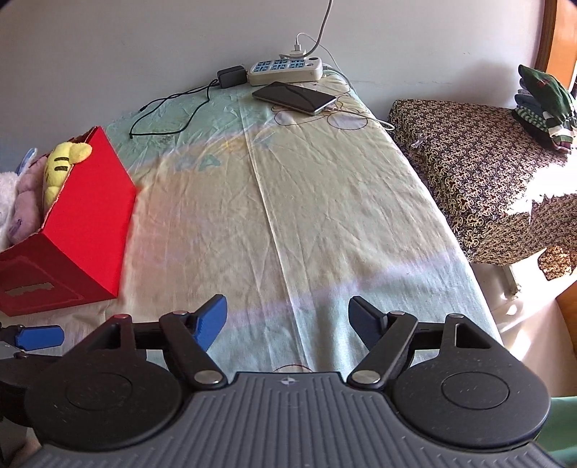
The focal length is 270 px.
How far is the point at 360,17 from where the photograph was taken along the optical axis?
508 mm

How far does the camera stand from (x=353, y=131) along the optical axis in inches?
15.31

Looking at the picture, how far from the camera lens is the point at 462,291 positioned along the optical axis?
0.715 feet

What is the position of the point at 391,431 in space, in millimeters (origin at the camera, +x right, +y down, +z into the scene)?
(19, 38, 38)

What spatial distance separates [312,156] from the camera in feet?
1.186

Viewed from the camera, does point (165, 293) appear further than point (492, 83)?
No

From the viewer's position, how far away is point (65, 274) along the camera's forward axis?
0.207m

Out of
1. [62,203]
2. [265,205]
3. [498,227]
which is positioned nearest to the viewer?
[62,203]

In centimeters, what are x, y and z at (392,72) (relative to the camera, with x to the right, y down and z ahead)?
(30.1, -47.1, 64.2)

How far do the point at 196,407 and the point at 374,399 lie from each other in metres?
0.038

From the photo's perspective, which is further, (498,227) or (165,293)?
(498,227)

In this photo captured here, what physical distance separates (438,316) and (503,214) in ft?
1.206

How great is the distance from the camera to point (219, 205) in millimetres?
325

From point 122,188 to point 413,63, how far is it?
2.630 feet

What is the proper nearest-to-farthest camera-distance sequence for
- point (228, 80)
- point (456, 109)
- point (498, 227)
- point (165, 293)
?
point (165, 293), point (498, 227), point (228, 80), point (456, 109)

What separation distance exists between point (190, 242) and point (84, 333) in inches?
7.07

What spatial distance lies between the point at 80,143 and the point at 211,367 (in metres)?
0.311

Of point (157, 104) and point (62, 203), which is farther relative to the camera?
point (157, 104)

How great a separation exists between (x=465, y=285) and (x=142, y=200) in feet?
1.394

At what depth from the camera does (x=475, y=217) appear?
0.420 m

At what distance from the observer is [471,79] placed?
2.133 ft

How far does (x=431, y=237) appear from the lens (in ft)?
0.851

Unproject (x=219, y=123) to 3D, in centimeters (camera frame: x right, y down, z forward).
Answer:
(-12.9, -20.2, 45.6)
